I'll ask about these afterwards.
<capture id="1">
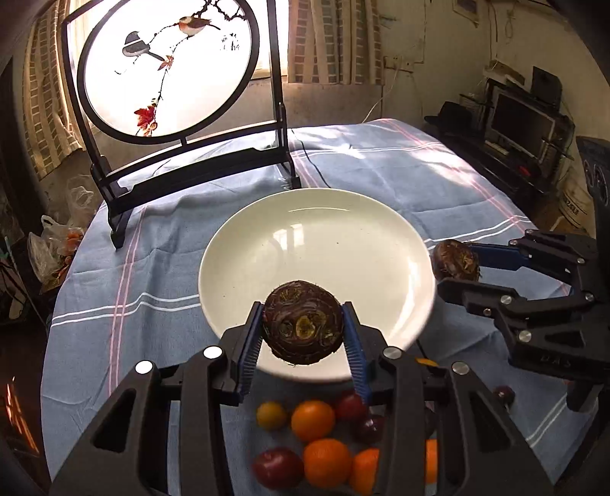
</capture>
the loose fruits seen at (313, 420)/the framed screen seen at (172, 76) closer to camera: the loose fruits
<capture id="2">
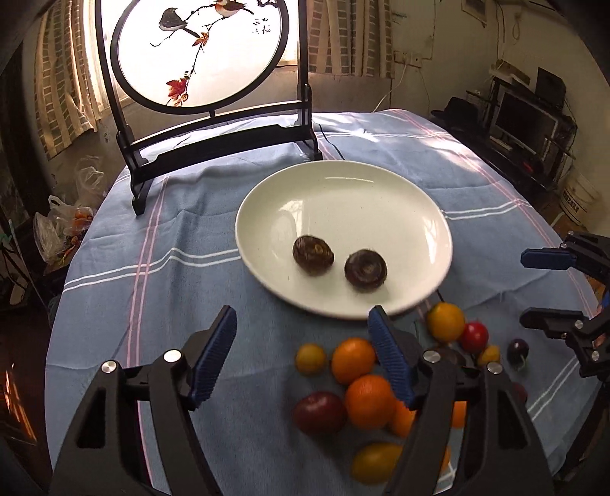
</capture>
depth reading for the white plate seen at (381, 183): 0.328 m
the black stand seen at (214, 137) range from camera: 0.370 m
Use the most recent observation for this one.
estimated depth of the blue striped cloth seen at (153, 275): 0.246 m
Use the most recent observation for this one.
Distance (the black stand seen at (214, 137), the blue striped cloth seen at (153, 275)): 0.266 m
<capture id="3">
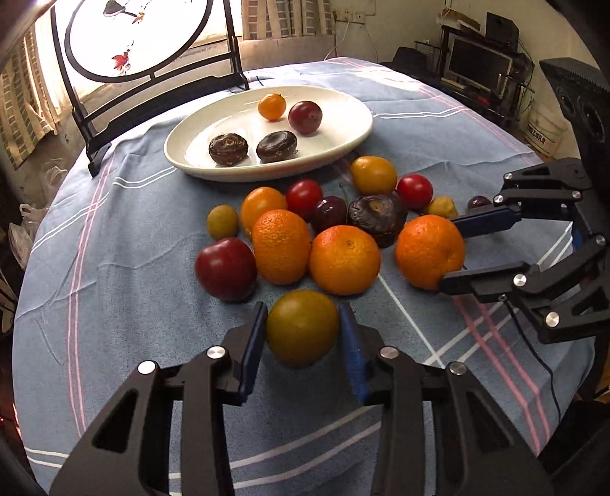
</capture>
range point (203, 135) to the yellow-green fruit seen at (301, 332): 0.291 m
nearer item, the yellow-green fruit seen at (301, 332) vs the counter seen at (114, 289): the yellow-green fruit
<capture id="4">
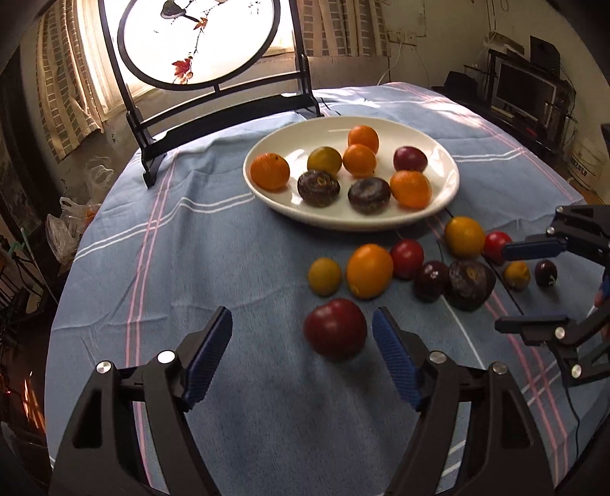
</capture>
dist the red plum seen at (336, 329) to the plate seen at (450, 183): 0.198 m
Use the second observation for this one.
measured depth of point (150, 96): 0.258 m
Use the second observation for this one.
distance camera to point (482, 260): 0.249 m
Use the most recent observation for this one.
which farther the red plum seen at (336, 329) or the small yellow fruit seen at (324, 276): the small yellow fruit
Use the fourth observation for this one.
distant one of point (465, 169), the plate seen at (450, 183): point (465, 169)
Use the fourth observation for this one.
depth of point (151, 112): 0.801 m
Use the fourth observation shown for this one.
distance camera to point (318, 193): 0.218 m
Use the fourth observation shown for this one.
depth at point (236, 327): 0.163 m
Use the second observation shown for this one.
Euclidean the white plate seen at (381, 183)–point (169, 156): 0.373 m
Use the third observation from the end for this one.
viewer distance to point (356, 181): 0.338 m
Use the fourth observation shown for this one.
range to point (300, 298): 0.172 m
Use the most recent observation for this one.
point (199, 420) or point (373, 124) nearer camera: point (199, 420)
